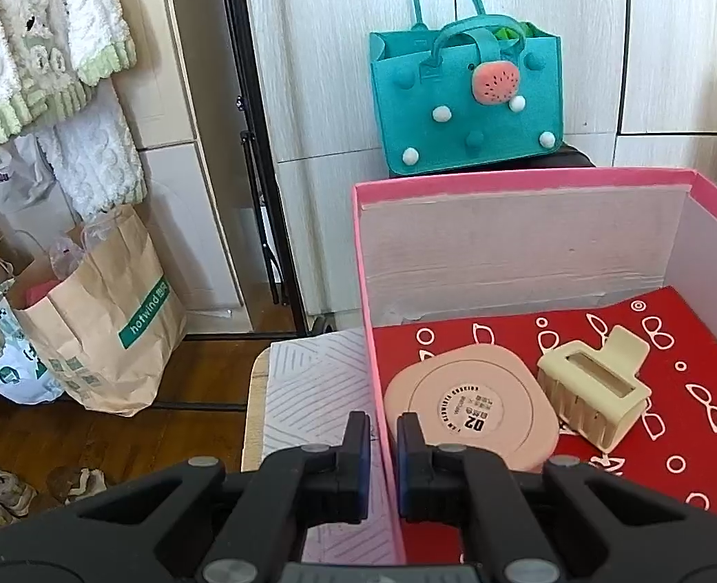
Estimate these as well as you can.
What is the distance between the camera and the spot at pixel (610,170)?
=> That's 256 mm.
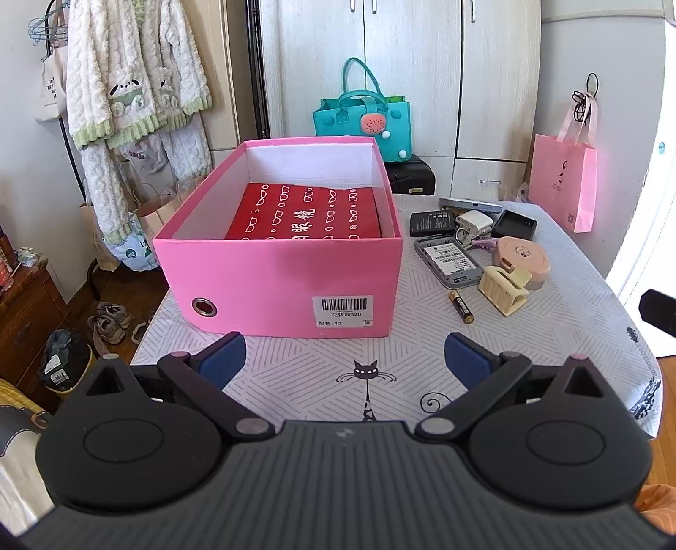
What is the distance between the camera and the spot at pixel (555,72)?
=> That's 845 mm.
